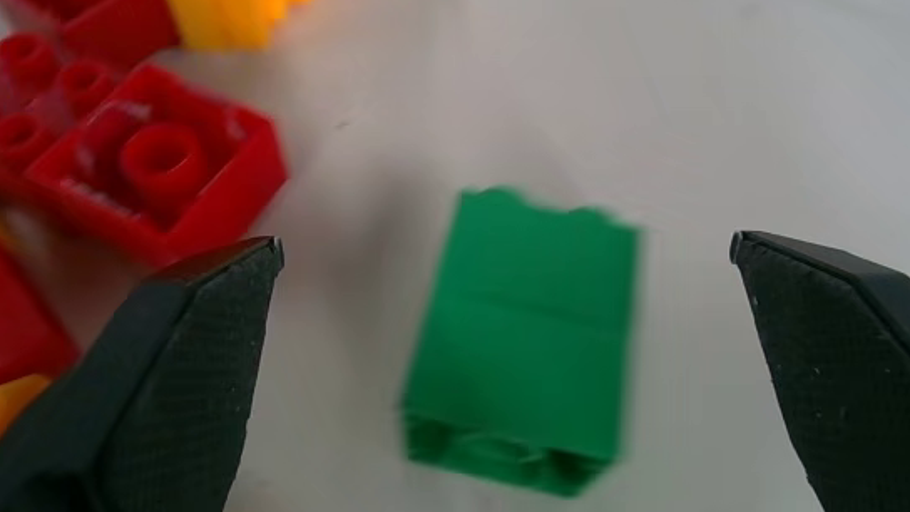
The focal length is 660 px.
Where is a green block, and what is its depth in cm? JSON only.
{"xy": [524, 342], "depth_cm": 11.0}
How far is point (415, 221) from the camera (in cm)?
15.0
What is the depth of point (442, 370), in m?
0.107
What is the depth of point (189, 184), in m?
0.127
